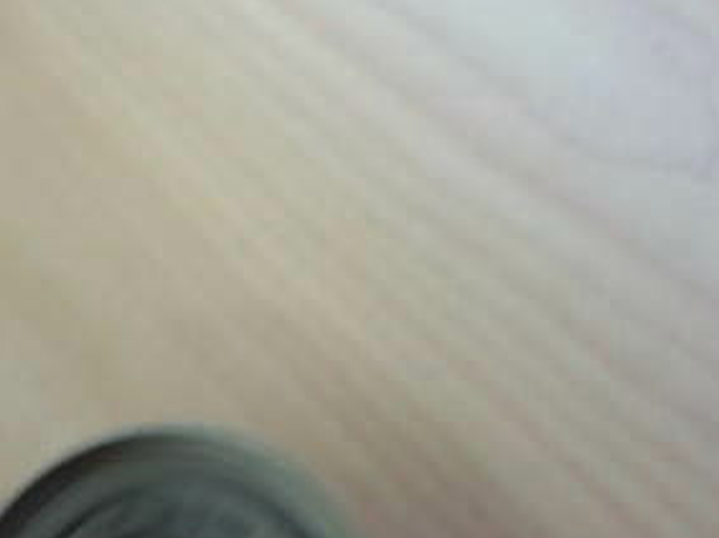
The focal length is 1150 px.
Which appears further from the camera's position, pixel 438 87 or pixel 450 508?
pixel 438 87

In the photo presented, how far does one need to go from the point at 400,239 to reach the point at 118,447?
70mm

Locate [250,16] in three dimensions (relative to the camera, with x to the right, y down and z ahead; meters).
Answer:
(-0.020, -0.047, 0.209)

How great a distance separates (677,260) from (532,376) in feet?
0.103

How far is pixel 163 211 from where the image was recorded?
0.198 m

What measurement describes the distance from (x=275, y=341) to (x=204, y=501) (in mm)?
50

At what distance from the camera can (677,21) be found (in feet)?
0.695

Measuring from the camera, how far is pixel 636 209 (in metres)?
0.201

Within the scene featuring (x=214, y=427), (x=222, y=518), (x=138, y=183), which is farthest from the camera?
(x=138, y=183)

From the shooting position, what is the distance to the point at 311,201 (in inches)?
7.85

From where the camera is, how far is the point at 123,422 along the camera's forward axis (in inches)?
7.37

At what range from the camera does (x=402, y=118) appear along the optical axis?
20.5 cm

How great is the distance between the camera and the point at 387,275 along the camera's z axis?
196 mm

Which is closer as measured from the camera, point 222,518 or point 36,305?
point 222,518

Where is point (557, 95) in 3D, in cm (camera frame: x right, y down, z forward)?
(3.5, -3.1, 20.7)

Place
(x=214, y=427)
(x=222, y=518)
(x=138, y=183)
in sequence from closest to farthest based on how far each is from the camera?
(x=222, y=518), (x=214, y=427), (x=138, y=183)

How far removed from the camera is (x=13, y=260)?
0.194m

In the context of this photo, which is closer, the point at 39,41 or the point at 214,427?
the point at 214,427

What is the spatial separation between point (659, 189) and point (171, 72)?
3.42 inches

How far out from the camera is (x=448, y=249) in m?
0.198

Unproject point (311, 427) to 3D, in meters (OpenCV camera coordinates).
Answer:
(-0.008, 0.025, 0.188)

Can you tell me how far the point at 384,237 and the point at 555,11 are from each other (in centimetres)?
5.4

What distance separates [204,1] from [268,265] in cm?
5.3
